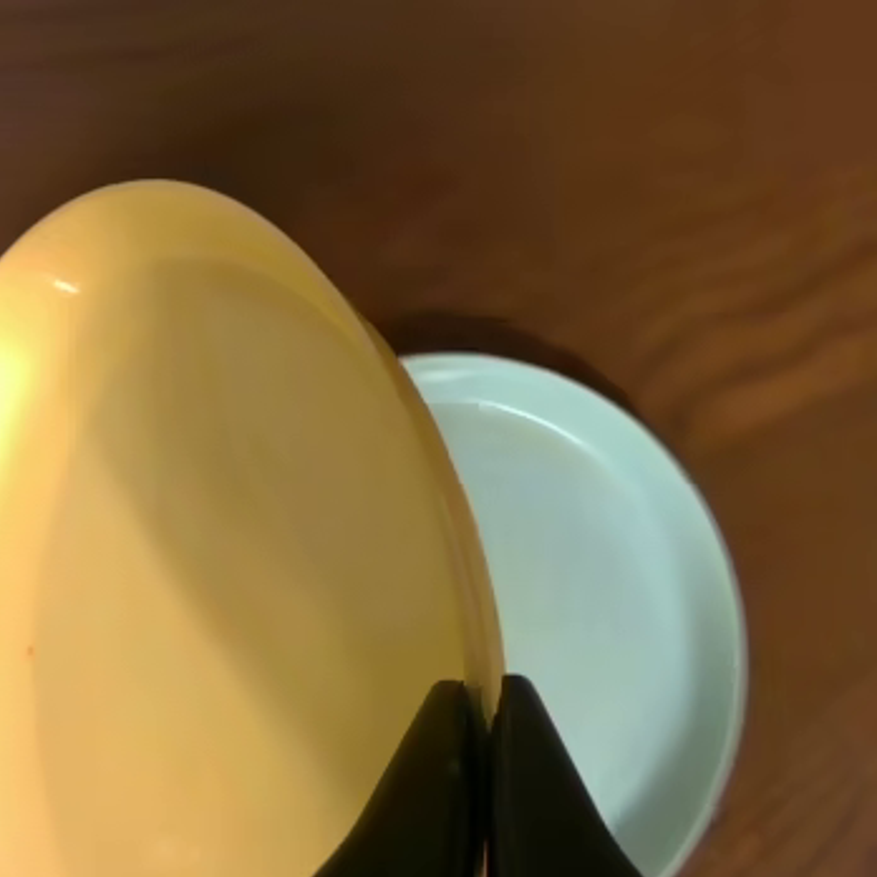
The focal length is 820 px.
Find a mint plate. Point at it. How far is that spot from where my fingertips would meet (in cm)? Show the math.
Where the fingertips would meet: at (469, 750), depth ≈ 9.5 cm
Mint plate: at (618, 580), depth ≈ 28.0 cm
Ahead = object depth − fingertip depth = 28.0 − 9.5 = 18.5 cm
Right of the fingertips ≈ 5.0 cm
Down from the fingertips ≈ 1.0 cm
Straight-line distance = √(ahead² + right² + down²) = √(18.5² + 5.0² + 1.0²) = 19.2 cm
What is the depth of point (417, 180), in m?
0.285
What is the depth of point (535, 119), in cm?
29.9
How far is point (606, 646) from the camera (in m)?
0.276
